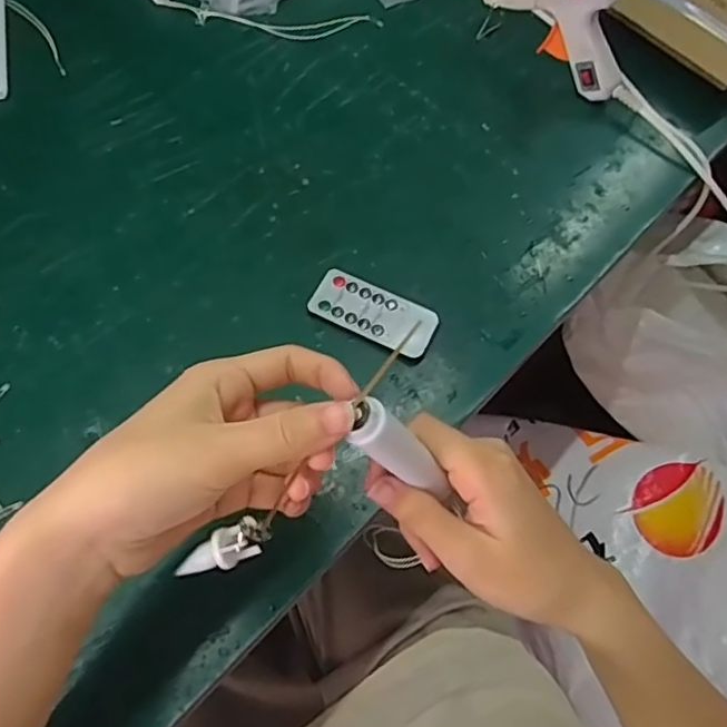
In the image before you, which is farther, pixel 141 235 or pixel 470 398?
pixel 141 235

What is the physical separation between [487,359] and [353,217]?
0.144 meters

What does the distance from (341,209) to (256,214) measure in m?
0.064

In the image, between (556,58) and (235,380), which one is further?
(556,58)

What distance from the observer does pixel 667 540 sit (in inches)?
24.70

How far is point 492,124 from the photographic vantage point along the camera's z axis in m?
0.525

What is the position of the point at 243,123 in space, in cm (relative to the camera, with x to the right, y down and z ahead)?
(-10.0, -19.9, 51.0)

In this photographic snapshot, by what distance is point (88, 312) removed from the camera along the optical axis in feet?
1.430

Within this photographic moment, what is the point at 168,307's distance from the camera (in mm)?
436

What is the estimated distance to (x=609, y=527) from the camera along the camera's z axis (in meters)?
0.667

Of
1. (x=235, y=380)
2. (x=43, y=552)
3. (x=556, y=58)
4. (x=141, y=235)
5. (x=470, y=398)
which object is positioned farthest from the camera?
(x=556, y=58)

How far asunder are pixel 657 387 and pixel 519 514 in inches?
19.70

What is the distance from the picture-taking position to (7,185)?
477 mm

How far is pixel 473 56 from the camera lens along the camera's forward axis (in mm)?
564

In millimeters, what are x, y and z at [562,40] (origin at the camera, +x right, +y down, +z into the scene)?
(167, -271, 517)

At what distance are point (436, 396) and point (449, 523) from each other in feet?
0.422

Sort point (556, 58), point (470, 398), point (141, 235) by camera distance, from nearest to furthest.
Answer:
point (470, 398) < point (141, 235) < point (556, 58)

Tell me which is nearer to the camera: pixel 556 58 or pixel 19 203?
pixel 19 203

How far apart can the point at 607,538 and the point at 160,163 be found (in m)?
0.544

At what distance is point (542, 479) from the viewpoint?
72.4 cm

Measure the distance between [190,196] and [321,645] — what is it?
42.9cm

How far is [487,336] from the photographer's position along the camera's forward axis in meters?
0.439

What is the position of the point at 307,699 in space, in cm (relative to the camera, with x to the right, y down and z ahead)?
(-5.0, 29.2, 60.5)
